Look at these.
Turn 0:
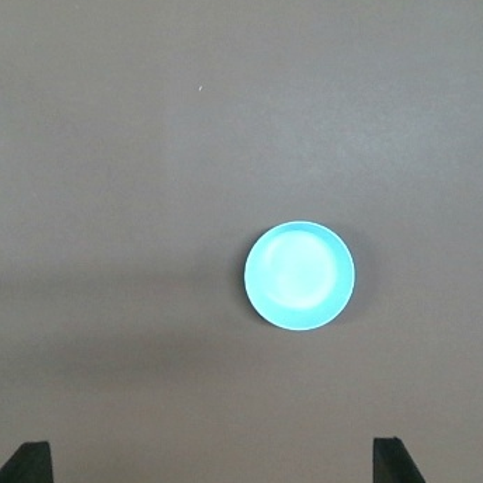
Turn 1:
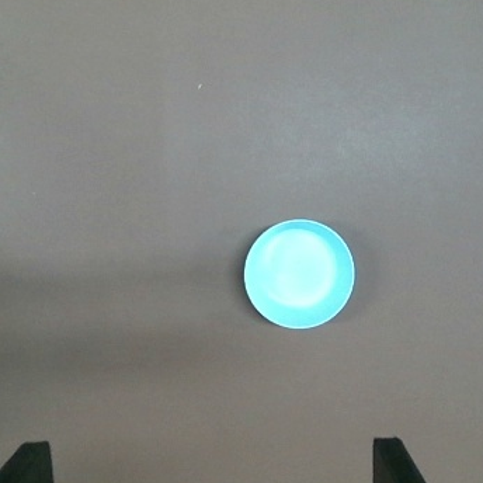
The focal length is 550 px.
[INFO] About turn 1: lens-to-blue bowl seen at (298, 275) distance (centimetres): 62.8
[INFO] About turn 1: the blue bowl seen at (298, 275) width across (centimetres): 12.4
